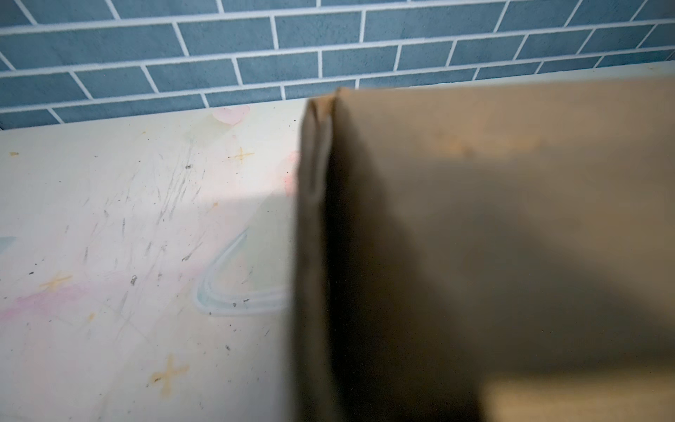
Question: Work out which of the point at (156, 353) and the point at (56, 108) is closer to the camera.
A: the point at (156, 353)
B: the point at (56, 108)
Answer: A

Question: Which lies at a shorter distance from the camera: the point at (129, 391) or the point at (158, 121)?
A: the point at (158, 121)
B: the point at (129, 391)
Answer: B

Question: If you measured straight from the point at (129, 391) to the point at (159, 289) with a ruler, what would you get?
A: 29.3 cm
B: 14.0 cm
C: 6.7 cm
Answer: C

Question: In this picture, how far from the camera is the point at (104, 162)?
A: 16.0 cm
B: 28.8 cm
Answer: B

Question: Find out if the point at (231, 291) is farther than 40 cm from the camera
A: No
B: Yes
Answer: A

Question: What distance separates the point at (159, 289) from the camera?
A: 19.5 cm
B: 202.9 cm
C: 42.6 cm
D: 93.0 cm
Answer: A

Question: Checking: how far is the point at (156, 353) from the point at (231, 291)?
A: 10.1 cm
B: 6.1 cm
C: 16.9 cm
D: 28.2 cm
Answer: B

